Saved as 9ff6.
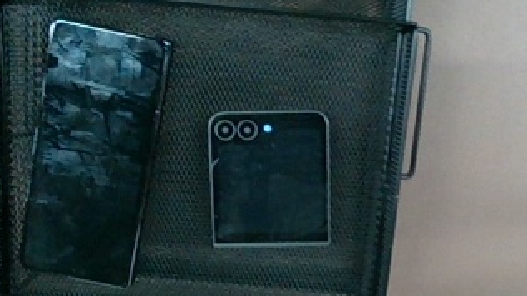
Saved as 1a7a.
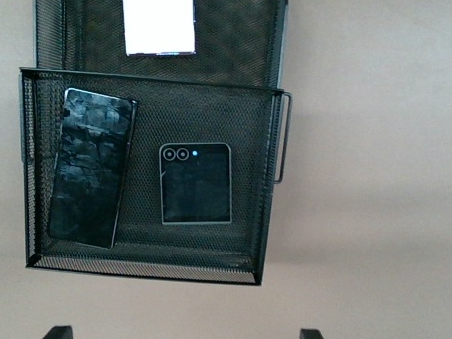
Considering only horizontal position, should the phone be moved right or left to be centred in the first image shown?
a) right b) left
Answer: a)
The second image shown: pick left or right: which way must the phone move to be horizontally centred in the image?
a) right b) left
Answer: a)
